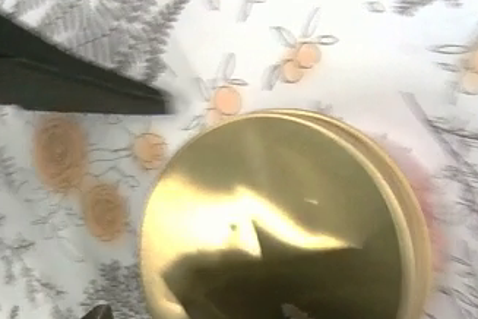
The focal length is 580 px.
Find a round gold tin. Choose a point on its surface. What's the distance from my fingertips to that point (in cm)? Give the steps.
Where the fingertips would meet: at (194, 317), depth ≈ 14.9 cm
Round gold tin: at (278, 208), depth ≈ 15.0 cm
Ahead = object depth − fingertip depth = 15.0 − 14.9 = 0.1 cm
Right of the fingertips ≈ 2.2 cm
Down from the fingertips ≈ -2.8 cm
Distance = √(ahead² + right² + down²) = √(0.1² + 2.2² + (-2.8)²) = 3.6 cm
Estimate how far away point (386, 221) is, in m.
0.135
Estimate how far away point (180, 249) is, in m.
0.167
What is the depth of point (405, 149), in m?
0.194
